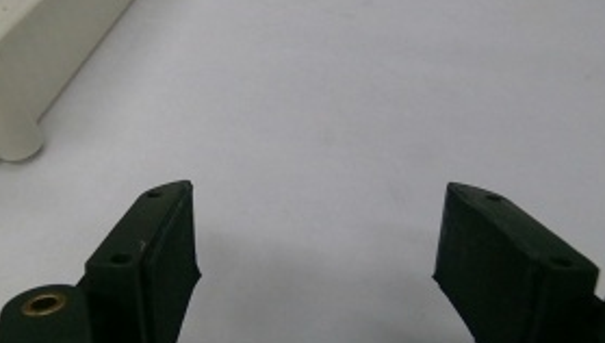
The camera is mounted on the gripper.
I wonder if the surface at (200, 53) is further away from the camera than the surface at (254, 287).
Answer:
Yes.
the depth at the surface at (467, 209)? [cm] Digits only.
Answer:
8.7
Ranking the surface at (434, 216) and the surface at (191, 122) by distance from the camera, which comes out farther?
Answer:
surface at (191, 122)
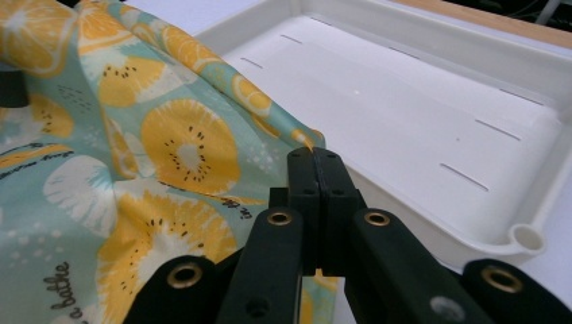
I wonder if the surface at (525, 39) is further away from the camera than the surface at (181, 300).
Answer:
Yes.
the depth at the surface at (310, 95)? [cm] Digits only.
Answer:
28.2
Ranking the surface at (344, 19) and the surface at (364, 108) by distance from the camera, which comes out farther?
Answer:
surface at (344, 19)
